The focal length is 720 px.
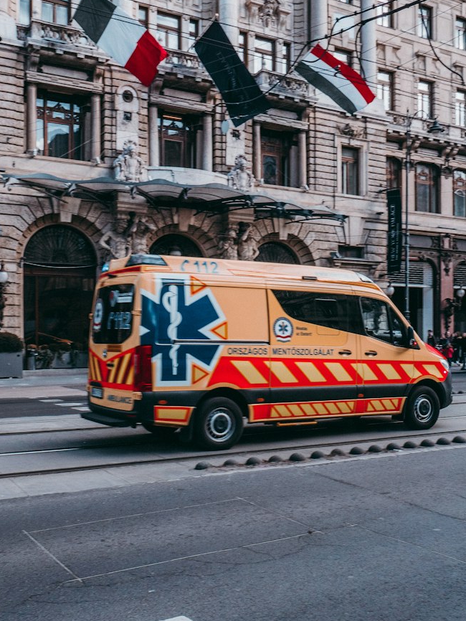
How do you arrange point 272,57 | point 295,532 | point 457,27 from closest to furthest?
point 295,532 < point 272,57 < point 457,27

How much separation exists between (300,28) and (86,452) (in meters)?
28.9

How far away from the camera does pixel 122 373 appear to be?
10018 millimetres

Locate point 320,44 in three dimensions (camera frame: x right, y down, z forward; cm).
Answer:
(413, -1245, 3406)

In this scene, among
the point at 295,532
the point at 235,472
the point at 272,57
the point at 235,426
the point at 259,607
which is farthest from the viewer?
the point at 272,57

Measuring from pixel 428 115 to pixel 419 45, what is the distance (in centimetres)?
356

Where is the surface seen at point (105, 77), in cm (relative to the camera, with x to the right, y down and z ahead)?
(-503, -916, 2903)

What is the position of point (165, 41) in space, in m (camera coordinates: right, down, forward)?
(-2.80, -11.17, 30.64)

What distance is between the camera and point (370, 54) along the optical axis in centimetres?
3523

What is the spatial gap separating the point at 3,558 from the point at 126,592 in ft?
4.17

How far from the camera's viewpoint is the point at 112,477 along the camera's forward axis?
8.37 metres

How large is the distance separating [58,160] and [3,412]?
586 inches

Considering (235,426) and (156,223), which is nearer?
(235,426)

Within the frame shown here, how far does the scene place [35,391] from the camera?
2112cm

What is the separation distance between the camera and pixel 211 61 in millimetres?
21781

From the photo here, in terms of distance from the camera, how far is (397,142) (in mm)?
37037

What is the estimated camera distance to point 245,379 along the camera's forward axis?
10.5 meters

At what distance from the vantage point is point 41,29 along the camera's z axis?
90.6 ft

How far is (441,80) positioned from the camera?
126 ft

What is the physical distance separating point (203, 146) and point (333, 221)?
7.16 m

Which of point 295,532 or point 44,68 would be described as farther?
point 44,68

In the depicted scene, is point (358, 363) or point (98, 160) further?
point (98, 160)

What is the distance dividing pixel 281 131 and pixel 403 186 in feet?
26.1
